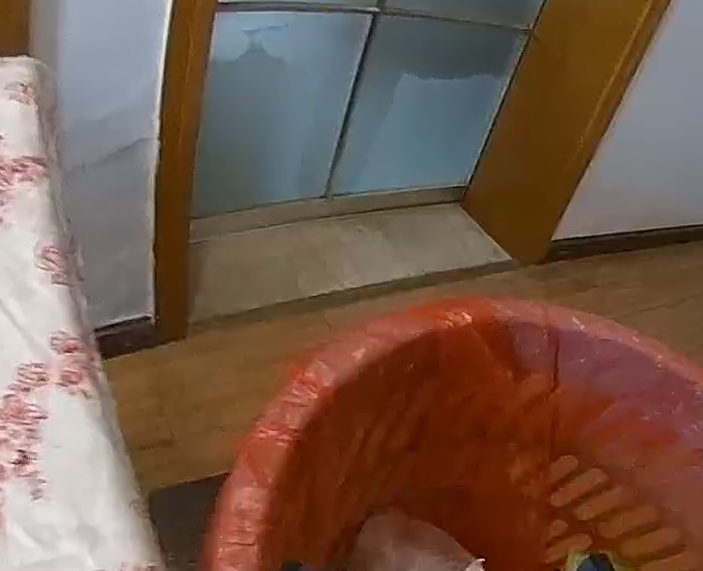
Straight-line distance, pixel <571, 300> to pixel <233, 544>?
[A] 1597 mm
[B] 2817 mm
A
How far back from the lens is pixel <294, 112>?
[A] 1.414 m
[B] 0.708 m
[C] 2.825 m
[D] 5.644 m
A
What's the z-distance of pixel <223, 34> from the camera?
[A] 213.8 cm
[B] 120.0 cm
B
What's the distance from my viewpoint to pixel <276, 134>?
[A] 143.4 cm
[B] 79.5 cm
A
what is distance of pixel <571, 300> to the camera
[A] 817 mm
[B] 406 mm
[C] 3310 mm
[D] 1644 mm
D
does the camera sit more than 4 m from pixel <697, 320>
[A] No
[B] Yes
A
